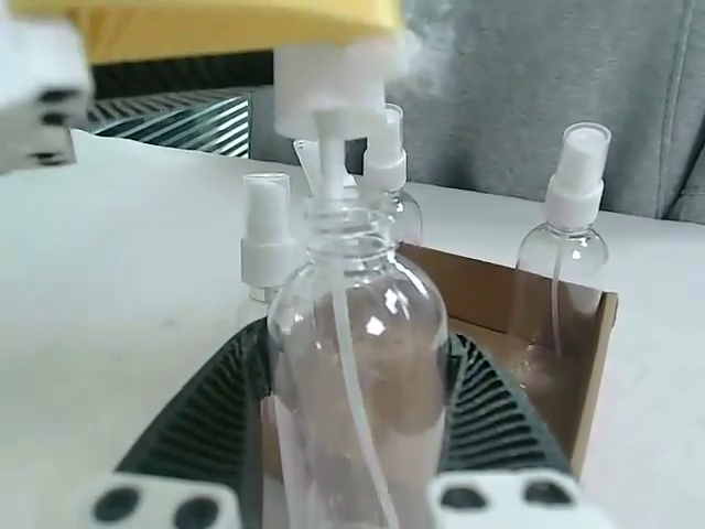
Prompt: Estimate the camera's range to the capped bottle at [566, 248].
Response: 24.2cm from the camera.

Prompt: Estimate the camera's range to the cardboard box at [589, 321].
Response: 26.5cm from the camera.

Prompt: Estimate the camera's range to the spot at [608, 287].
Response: 36.7cm from the camera.

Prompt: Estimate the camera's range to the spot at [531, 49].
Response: 39.8cm from the camera.

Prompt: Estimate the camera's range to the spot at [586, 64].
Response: 39.6cm from the camera.

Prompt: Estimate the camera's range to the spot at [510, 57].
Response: 40.7cm from the camera.

